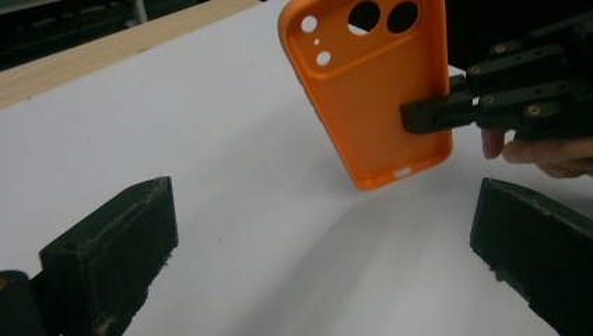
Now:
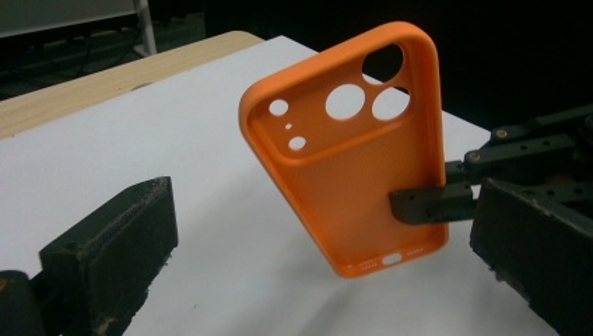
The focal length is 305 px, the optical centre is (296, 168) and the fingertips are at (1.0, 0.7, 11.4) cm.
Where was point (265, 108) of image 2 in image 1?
[297, 25]
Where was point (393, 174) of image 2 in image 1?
[404, 86]
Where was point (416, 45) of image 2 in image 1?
out of view
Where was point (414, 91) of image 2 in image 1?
[422, 5]
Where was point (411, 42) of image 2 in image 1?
out of view
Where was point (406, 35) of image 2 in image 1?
out of view
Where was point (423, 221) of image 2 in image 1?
[429, 130]
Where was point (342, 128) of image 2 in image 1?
[361, 43]
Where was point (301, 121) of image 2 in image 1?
[327, 36]
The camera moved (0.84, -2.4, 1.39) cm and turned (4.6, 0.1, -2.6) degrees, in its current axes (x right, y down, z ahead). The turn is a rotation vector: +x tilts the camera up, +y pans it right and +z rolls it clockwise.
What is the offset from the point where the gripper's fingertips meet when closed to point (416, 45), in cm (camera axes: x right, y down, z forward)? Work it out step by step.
Match in image 1: out of view, so can't triangulate
Depth by eye ≈ 10.8 cm
Right of the camera = (x - centre x) × depth / focal length = (416 - 296) × 10.8 / 305 = 4.2 cm
Down from the camera = (y - centre y) × depth / focal length = (45 - 168) × 10.8 / 305 = -4.4 cm
Offset = (right, down, depth) - fingertips = (4.2, -4.4, 10.8) - (1.0, 0.7, 11.4) = (3.2, -5.1, -0.6) cm
Between the fingers? no
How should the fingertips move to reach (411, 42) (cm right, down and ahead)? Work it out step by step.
Match in image 1: out of view, so can't triangulate
Depth by eye ≈ 10.8 cm
Right of the camera = (x - centre x) × depth / focal length = (411 - 296) × 10.8 / 305 = 4.1 cm
Down from the camera = (y - centre y) × depth / focal length = (42 - 168) × 10.8 / 305 = -4.5 cm
Offset = (right, down, depth) - fingertips = (4.1, -4.5, 10.8) - (1.0, 0.7, 11.4) = (3.1, -5.2, -0.6) cm
Between the fingers? no
